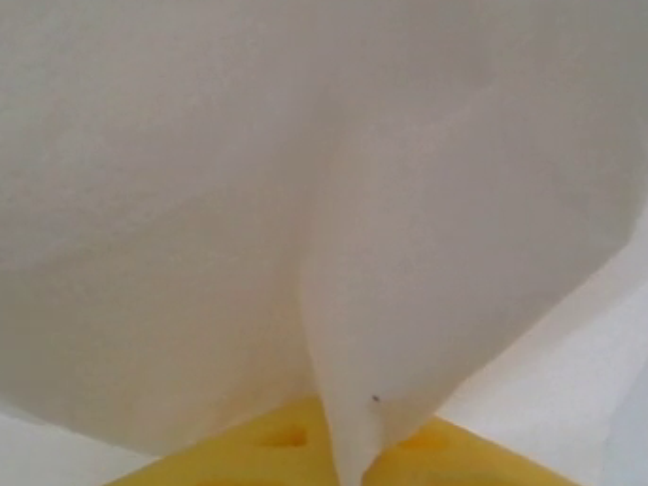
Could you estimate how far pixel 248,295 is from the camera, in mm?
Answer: 75 millimetres.
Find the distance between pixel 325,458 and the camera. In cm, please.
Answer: Somewhere near 7.6 centimetres.
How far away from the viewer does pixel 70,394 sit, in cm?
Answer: Its depth is about 7.8 centimetres.
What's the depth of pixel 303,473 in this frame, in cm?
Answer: Maybe 7.3 centimetres.
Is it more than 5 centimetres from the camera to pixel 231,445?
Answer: yep
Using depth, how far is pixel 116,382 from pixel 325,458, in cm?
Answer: Best guess: 2.3 centimetres.
